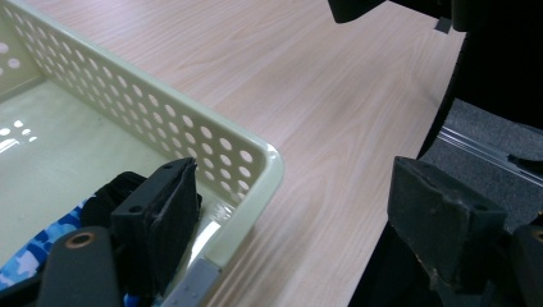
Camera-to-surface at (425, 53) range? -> 38.8 cm.
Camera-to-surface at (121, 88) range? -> 20.0 cm.
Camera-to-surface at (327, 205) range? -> 22.7 cm.
